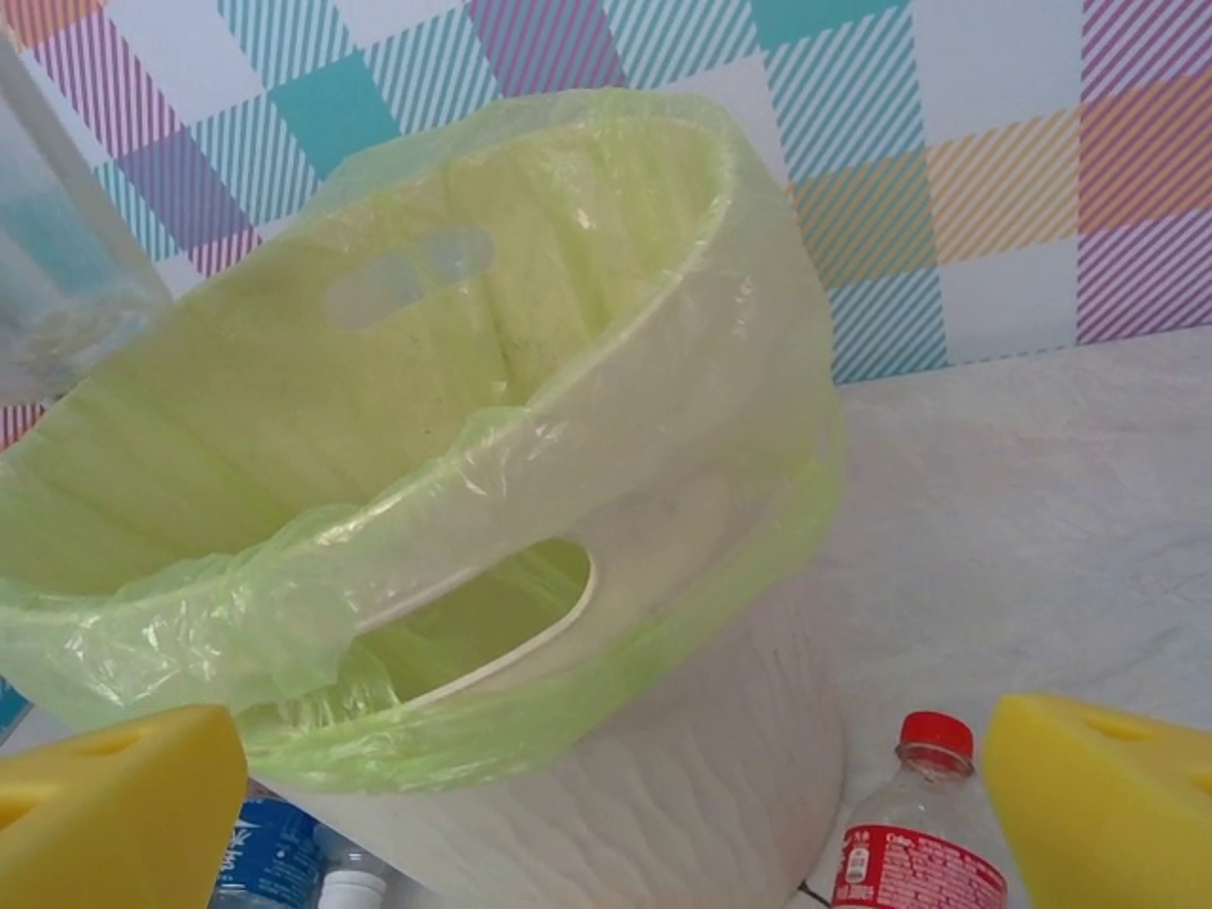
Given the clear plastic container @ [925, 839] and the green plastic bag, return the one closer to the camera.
green plastic bag
